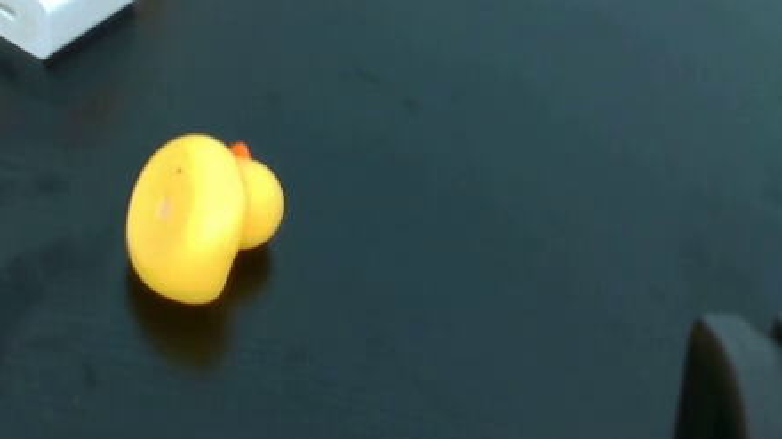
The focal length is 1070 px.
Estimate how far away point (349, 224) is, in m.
0.382
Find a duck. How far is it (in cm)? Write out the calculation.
Pixel: (205, 205)
Edges: (138, 278), (249, 155)
Size in pixels = √((249 - 138)² + (278 - 155)²) = 166 px
True size ≈ 5.3 cm
Distance = focal length · true size / size in pixels = 1070 · 5.3 / 166 = 34.2 cm
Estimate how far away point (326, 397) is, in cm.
32.8
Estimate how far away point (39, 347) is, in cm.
32.5
